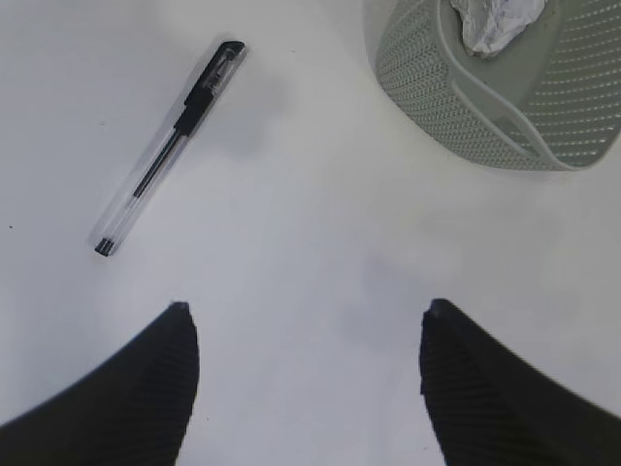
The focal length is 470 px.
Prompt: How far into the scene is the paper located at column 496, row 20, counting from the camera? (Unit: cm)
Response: 34.4cm

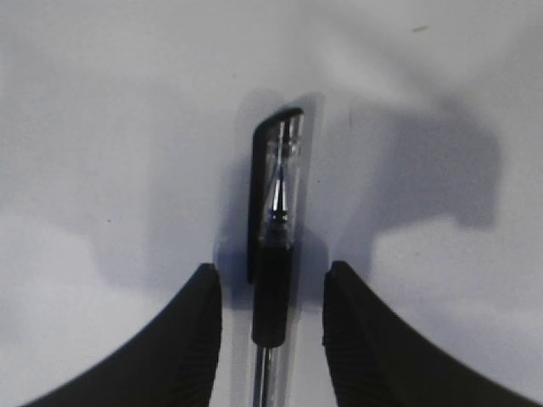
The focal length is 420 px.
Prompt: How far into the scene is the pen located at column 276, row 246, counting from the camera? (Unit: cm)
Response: 11.6cm

